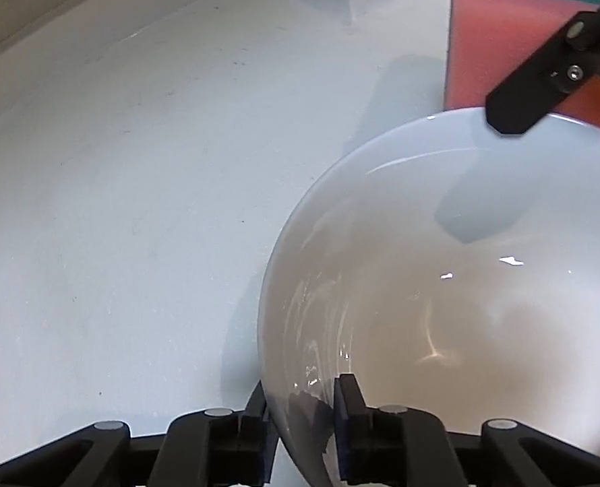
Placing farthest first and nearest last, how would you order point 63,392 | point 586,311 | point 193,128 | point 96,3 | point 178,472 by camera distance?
point 96,3, point 193,128, point 63,392, point 586,311, point 178,472

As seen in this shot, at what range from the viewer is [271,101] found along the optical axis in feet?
1.024

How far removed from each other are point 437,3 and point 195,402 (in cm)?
32.7

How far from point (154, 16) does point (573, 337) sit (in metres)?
0.414

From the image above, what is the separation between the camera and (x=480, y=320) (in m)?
0.191

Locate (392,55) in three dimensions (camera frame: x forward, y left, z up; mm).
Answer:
(320, -61, 126)

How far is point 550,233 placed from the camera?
0.186m

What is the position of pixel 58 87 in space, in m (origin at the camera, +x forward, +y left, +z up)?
(0.382, 0.203, 0.134)

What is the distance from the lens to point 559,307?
0.604 feet

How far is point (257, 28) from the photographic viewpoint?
0.365 m

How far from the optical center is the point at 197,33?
37.9 cm

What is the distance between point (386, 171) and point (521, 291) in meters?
0.073

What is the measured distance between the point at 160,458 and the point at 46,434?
17.3cm

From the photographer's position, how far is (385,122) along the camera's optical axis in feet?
0.932

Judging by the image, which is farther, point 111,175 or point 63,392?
point 111,175

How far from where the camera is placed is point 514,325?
0.616 ft

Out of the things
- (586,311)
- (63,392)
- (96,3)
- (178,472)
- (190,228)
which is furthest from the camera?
(96,3)

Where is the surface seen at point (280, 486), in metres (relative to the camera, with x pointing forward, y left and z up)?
(0.183, 0.008, -0.095)

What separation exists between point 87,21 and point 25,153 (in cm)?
14.1

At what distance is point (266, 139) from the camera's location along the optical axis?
0.292 metres

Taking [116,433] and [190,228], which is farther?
[190,228]

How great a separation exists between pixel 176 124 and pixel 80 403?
0.182 metres

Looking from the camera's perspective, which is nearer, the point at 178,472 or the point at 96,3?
the point at 178,472
